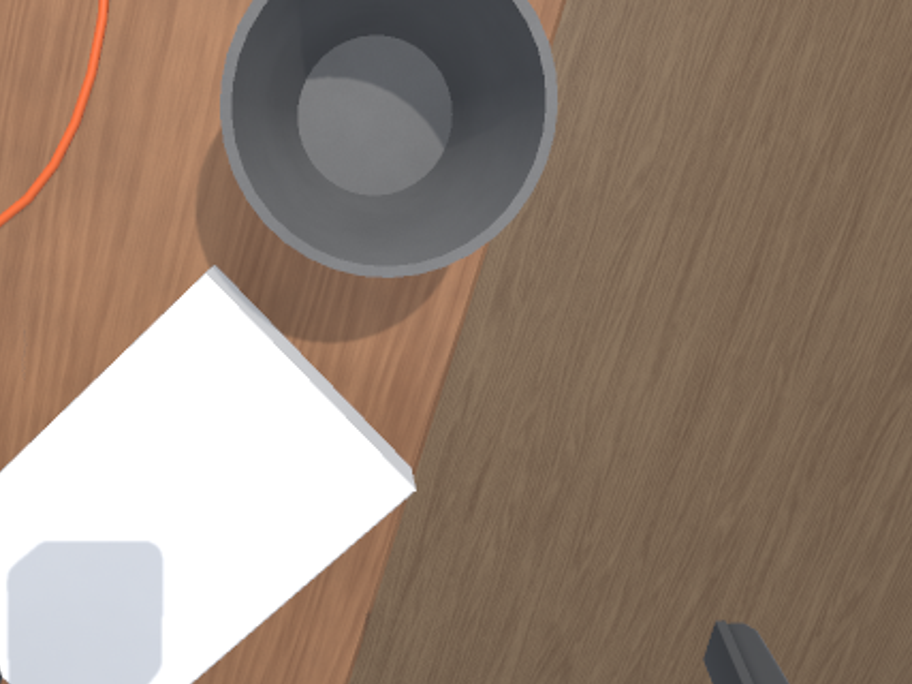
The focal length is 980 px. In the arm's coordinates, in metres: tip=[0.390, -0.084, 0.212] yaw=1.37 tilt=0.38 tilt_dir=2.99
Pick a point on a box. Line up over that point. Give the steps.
Box: at (159, 518)
Where the gripper would land: (343, 310)
Offset right in the image ≈ -0.069 m
Offset up in the image ≈ -0.070 m
Image right, in the arm's axes = (cos(yaw), sin(yaw)) = (cos(1.37), sin(1.37)) = (0.199, 0.980)
Image up, in the arm's axes = (-sin(yaw), cos(yaw)) = (-0.980, 0.199)
Move = offset right * image right + offset up * image up = -0.069 * (0.199, 0.980) + (-0.070) * (-0.980, 0.199) = (0.055, -0.082) m
Target = tip + move = (0.390, -0.084) + (0.055, -0.082) = (0.445, -0.166) m
Length of the move = sqrt(0.055^2 + (-0.082)^2) = 0.099 m
Lined up before moving (within 0.02 m)? 0.099 >= 0.02, so no
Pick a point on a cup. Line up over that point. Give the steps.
Cup: at (387, 125)
Where the gripper would land: (343, 310)
Offset right in the image ≈ 0.017 m
Offset up in the image ≈ 0.067 m
Image right, in the arm's axes = (cos(yaw), sin(yaw)) = (cos(1.37), sin(1.37)) = (0.199, 0.980)
Image up, in the arm's axes = (-sin(yaw), cos(yaw)) = (-0.980, 0.199)
Move = offset right * image right + offset up * image up = 0.017 * (0.199, 0.980) + 0.067 * (-0.980, 0.199) = (-0.062, 0.030) m
Target = tip + move = (0.390, -0.084) + (-0.062, 0.030) = (0.328, -0.054) m
Length of the move = sqrt((-0.062)^2 + 0.030^2) = 0.069 m
Lined up before moving (within 0.02 m)? 0.069 >= 0.02, so no
